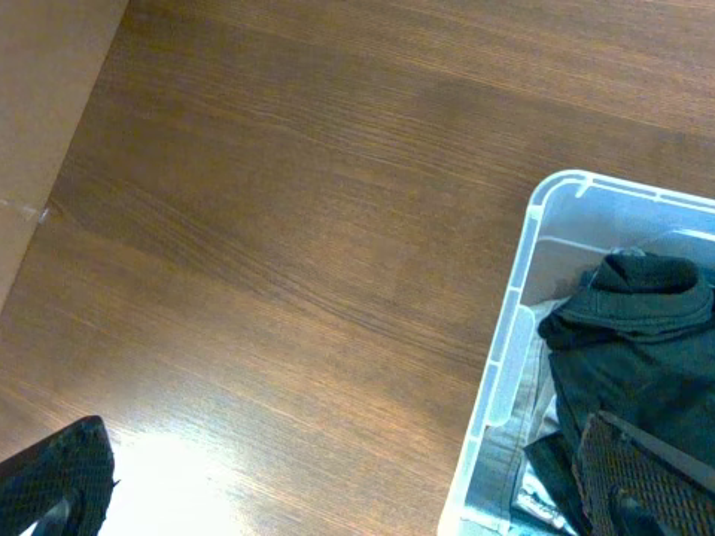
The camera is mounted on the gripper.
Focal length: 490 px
Determine whether the point at (693, 341) is positioned farther from the camera than the point at (67, 302). Yes or no? Answer: no
Estimate depth: the point at (48, 183). A rough figure will do. Answer: 56 cm
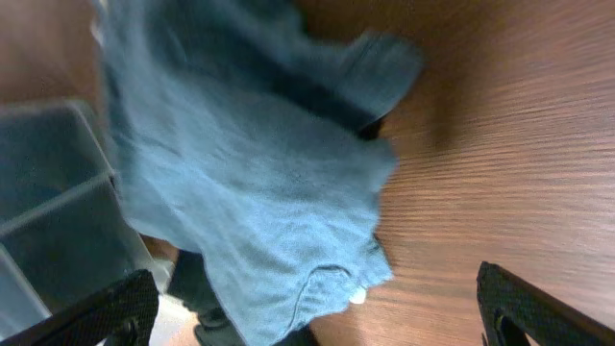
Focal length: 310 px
Determine whether the point at (506, 290) is positioned farther from the camera than the point at (457, 83). Yes or no? Answer: no
Estimate depth: the point at (484, 275). A rough figure will do. Answer: 8 cm
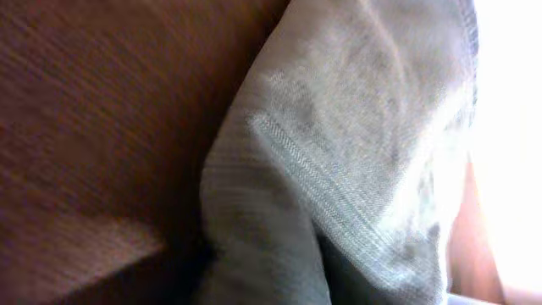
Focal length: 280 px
Estimate depth: the point at (161, 285). A rough figure will do. Answer: 9 cm
